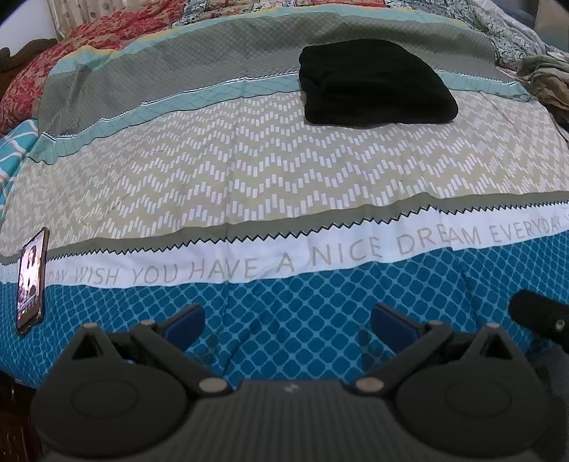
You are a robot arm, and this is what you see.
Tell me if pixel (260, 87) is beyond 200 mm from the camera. Yes.
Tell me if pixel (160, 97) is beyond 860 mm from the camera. No.
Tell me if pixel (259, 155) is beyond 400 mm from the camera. No.
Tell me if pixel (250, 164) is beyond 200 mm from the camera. Yes.
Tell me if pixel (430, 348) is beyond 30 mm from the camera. Yes.
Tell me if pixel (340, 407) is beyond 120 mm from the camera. No.
